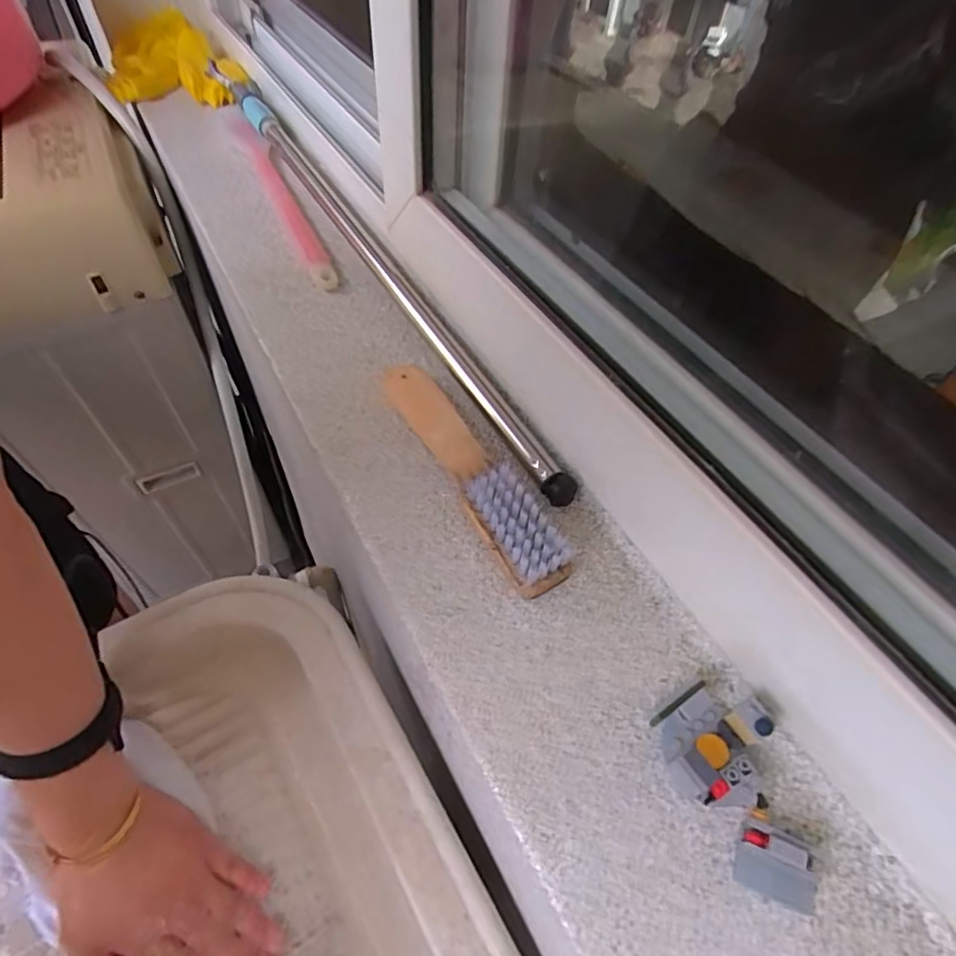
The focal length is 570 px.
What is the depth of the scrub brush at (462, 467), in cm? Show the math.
Opposite edges: (389, 368), (552, 587)
Real span across the view ~ 17.9 cm
Span in the image = sqrt((552 - 389)**2 + (587 - 368)**2) = 273 px
Distance = focal length * real span / span in the image = 570 * 17.9 / 273 = 37.4 cm
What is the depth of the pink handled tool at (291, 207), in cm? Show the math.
Opposite edges: (239, 119), (333, 290)
Real span across the view ~ 19.5 cm
Span in the image = sqrt((333 - 239)**2 + (290 - 119)**2) = 195 px
Distance = focal length * real span / span in the image = 570 * 19.5 / 195 = 57.0 cm
